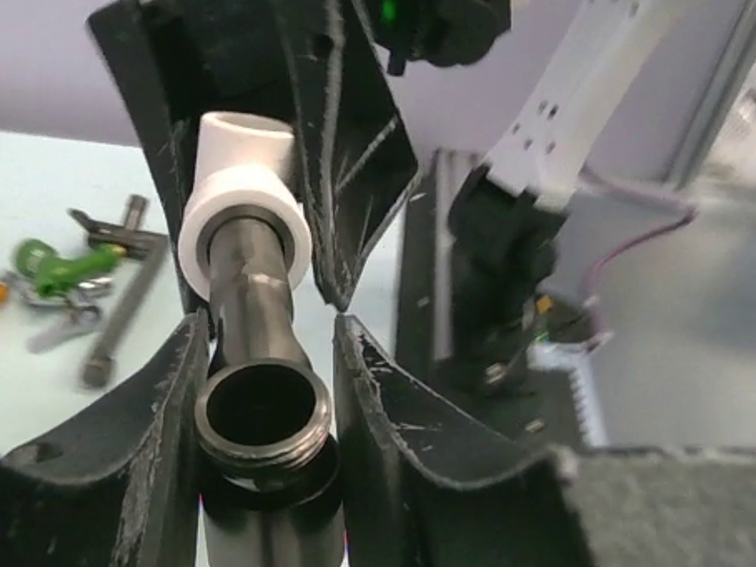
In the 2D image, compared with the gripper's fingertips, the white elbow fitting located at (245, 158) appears higher.
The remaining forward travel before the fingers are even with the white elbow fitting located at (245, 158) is 3 inches.
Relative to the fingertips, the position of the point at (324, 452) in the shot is lower.
